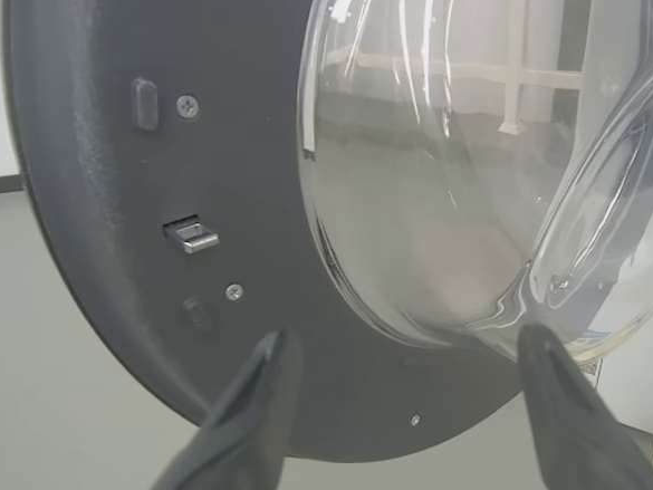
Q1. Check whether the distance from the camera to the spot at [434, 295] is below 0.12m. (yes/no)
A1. No

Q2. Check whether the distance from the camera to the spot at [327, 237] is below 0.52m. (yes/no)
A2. Yes

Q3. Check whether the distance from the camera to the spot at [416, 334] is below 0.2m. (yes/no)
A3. No

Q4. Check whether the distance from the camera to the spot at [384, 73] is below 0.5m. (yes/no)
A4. Yes

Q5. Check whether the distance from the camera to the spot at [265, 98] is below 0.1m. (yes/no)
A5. No

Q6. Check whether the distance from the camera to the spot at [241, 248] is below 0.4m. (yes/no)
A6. Yes

